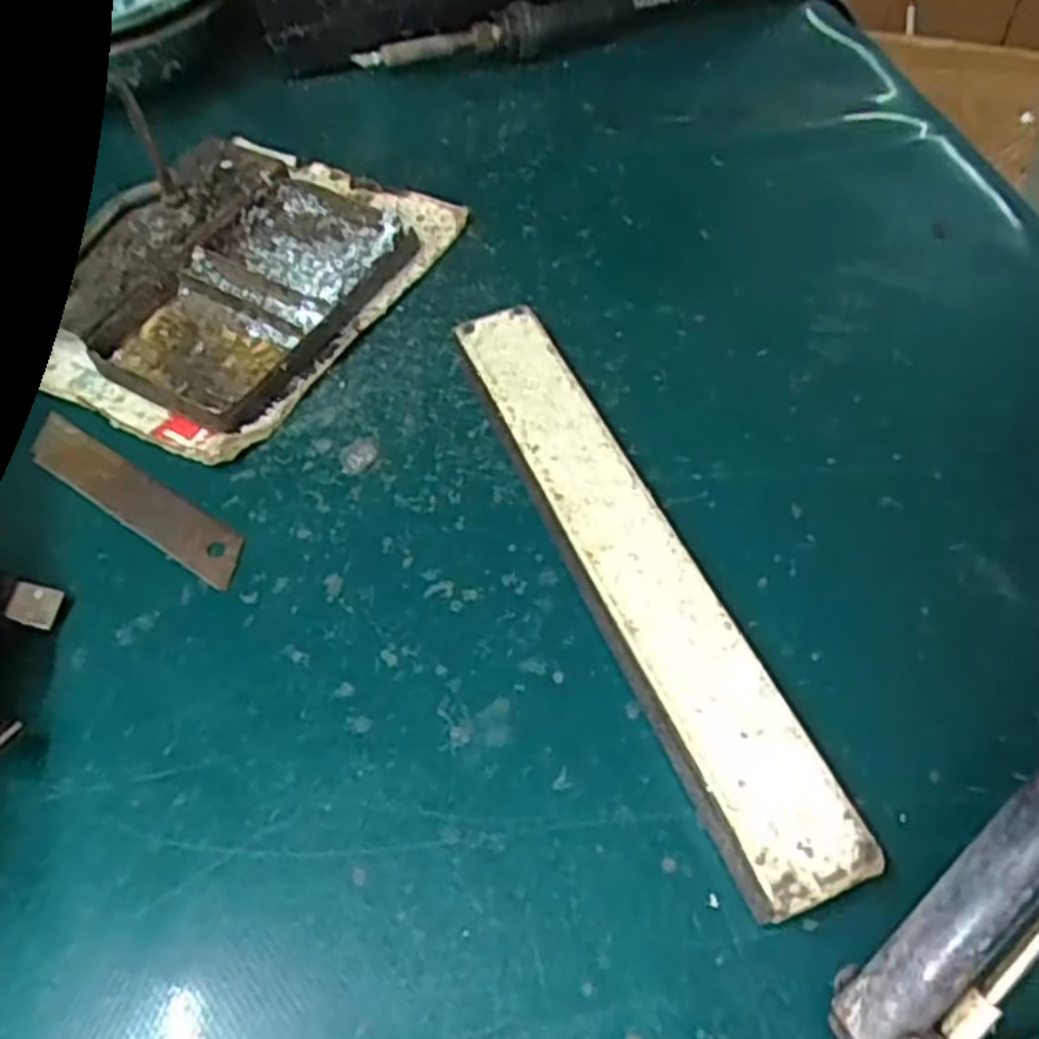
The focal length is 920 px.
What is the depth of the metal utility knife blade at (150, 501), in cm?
29.0
